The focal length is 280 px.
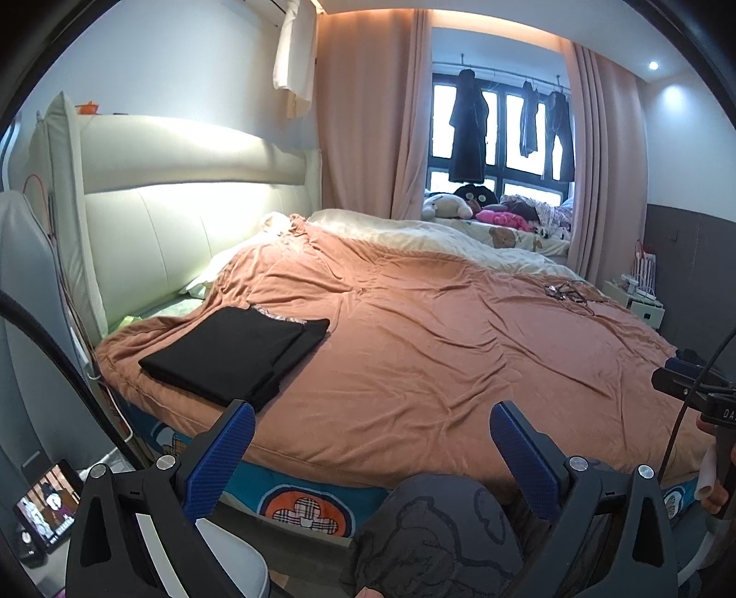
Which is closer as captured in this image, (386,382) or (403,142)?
(386,382)

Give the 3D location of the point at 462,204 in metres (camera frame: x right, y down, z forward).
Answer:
(0.641, -0.777, 1.756)

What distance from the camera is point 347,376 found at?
0.477m

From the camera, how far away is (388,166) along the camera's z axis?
159.4cm

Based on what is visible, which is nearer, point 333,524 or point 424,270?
point 333,524

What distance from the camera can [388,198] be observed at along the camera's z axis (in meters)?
1.694

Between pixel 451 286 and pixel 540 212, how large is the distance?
4.467 ft

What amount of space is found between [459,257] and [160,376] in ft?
3.858

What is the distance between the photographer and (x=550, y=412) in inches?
15.33

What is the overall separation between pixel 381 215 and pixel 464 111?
1125 millimetres

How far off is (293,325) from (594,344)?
2.692 ft

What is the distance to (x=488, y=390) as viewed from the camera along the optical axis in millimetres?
452

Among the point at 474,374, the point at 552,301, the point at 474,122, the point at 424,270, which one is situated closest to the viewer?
the point at 474,374

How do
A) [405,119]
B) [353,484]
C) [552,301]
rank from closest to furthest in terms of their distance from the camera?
[353,484] → [552,301] → [405,119]

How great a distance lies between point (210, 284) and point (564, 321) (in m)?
1.167

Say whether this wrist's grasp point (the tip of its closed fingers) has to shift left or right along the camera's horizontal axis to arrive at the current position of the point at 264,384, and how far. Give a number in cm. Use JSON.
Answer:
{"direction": "left", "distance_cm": 15.6}

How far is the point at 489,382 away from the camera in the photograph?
477mm

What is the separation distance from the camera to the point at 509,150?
2.137 metres

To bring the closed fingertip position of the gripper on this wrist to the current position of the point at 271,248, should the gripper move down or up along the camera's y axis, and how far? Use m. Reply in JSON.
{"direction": "up", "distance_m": 0.276}

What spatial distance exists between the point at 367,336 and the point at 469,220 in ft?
5.187

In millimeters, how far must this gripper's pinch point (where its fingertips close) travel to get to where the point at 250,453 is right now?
296

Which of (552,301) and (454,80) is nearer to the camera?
(552,301)

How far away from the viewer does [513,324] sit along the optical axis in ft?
2.425

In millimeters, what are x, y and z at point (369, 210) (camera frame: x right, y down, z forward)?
(4, -702, 1776)

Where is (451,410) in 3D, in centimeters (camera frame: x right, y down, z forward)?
(12.6, 14.1, 40.2)

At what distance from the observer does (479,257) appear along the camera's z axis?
126.2 centimetres

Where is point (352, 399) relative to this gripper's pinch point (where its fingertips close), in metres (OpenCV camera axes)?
(-0.025, 0.090, 0.286)
